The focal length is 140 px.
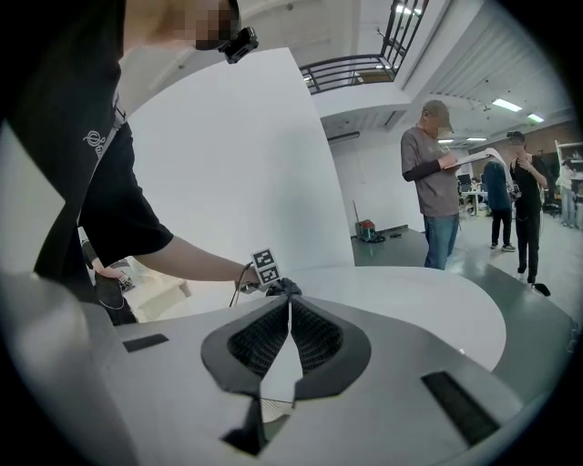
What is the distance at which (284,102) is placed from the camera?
0.512 m

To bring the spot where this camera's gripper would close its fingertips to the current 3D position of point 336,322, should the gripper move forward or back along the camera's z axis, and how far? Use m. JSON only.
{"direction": "back", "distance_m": 0.043}

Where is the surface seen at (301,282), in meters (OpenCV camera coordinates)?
(0.049, 0.220, 0.549)

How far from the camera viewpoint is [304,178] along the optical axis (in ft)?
1.858

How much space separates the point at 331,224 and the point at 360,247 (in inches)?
95.53

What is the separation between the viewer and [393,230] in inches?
109.43

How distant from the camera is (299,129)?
52.7 centimetres

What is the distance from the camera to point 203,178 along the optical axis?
2.310 ft

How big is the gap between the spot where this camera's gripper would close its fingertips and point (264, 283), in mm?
318

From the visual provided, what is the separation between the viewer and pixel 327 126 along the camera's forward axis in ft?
7.781

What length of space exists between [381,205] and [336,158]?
4.815ft

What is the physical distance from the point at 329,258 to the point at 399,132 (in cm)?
373.6

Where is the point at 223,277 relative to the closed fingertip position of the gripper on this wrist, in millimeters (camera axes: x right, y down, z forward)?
(-180, 81, 249)

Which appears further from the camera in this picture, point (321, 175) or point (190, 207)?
point (190, 207)

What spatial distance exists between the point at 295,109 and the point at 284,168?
0.290 m

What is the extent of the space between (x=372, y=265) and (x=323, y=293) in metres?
1.819

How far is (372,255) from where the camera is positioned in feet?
7.006

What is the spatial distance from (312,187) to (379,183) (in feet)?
9.737

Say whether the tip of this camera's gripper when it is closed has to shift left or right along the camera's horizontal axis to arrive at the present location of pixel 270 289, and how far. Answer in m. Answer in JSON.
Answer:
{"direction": "left", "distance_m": 0.065}

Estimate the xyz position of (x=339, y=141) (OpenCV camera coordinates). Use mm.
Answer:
(1024, -1843, 2507)

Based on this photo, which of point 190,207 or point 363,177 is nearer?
point 190,207

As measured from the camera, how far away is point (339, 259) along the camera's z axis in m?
0.599

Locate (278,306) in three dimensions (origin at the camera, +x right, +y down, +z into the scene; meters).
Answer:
(-0.009, 0.055, 0.091)

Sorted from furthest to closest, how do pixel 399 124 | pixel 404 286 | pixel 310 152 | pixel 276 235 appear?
pixel 399 124 → pixel 276 235 → pixel 310 152 → pixel 404 286

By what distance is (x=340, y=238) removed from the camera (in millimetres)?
578

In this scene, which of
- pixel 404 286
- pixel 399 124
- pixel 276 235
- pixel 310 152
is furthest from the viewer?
pixel 399 124

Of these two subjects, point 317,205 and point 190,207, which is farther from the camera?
point 190,207
